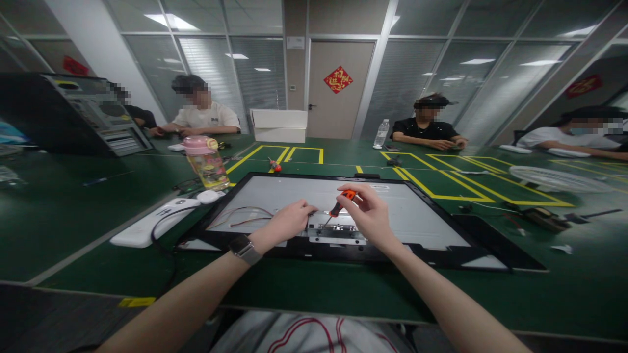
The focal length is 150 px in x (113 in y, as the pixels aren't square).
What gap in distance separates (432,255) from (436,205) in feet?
0.73

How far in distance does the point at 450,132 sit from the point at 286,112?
5.037 ft

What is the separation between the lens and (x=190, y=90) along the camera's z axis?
4.240ft

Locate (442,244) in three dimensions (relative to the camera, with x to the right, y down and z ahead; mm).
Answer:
(280, 206, 318)

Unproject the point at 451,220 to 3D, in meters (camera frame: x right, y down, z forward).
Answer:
(0.367, 0.171, 0.390)

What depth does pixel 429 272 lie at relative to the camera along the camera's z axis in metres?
0.20

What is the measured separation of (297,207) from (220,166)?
0.967ft

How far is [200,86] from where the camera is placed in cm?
131.5

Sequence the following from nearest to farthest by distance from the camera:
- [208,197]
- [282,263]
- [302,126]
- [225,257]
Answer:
1. [225,257]
2. [282,263]
3. [208,197]
4. [302,126]

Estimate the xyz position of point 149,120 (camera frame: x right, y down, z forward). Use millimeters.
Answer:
(-1773, -732, 1663)

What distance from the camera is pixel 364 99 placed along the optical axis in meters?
2.70

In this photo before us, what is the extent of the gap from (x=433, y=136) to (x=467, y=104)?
110.78 inches

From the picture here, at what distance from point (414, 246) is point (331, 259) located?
0.588 feet

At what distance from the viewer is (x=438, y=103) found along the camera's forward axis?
1215 mm

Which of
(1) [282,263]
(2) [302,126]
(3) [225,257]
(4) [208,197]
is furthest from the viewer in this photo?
(2) [302,126]

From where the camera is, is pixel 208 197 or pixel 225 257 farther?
pixel 208 197

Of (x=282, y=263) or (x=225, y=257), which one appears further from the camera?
(x=282, y=263)

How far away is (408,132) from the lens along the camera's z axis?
1422 mm

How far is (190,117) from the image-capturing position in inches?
58.15

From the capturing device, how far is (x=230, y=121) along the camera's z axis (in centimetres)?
138.8

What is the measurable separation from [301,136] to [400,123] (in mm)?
1054

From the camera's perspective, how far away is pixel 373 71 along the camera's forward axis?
7.780 ft
